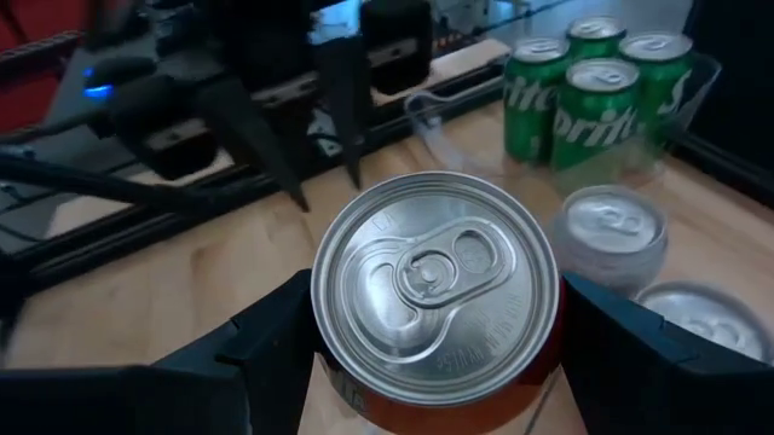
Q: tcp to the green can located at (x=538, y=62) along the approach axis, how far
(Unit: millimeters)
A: 309 mm
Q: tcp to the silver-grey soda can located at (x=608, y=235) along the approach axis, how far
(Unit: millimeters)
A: 112 mm
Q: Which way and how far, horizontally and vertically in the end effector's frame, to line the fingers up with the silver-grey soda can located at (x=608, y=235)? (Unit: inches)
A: 4.6 in to the right, 1.3 in down
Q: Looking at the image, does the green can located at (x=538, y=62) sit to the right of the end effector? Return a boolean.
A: true
